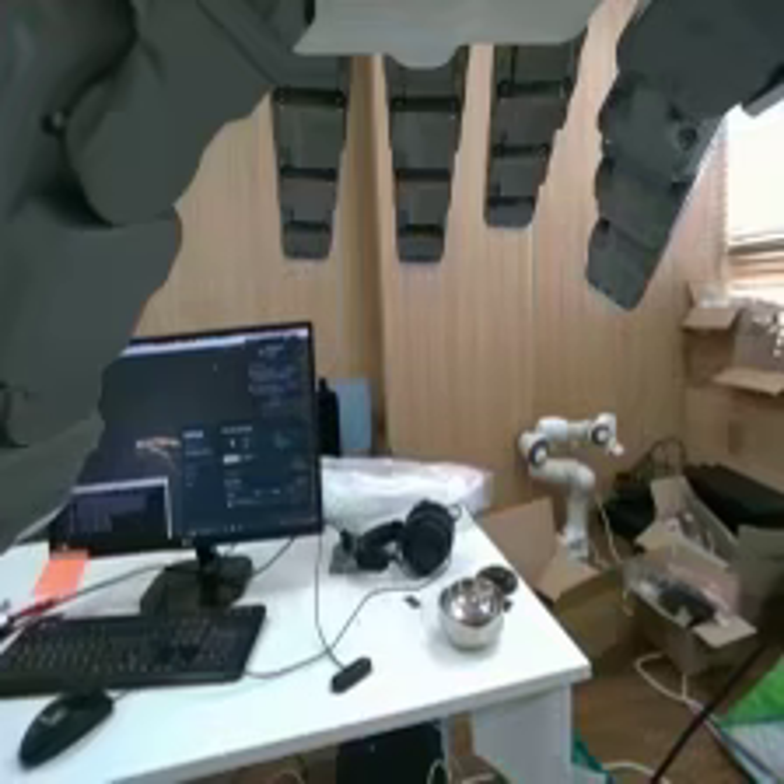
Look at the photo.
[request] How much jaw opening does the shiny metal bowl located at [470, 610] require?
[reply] ~10.1 cm
